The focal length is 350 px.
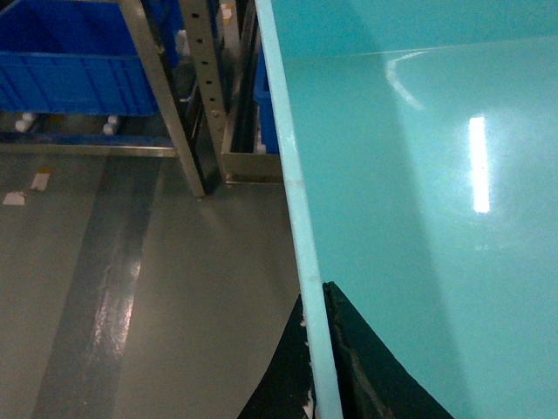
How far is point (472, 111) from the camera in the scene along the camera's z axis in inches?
7.39

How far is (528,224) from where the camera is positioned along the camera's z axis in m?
0.173

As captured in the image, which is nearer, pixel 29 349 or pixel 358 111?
pixel 358 111

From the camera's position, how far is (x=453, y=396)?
0.490 feet

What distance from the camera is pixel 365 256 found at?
0.166 meters

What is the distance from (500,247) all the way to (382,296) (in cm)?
6.3

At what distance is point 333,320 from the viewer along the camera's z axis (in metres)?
0.079

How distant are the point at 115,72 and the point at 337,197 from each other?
850mm

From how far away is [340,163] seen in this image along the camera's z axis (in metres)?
0.180

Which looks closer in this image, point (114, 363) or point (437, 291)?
point (437, 291)

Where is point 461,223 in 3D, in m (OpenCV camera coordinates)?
(0.086, 0.003, 0.172)

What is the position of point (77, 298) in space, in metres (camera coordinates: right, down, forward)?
(-0.553, 0.218, 0.948)

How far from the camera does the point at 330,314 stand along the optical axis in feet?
0.264

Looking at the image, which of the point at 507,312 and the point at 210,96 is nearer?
the point at 507,312

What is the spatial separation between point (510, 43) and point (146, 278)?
37.86 inches

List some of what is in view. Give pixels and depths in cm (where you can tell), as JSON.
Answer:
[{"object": "blue bin", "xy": [71, 61]}, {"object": "rack posts", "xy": [166, 105], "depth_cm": 82.1}]

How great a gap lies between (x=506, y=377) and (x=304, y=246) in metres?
0.130

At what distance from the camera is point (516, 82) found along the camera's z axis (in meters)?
0.193
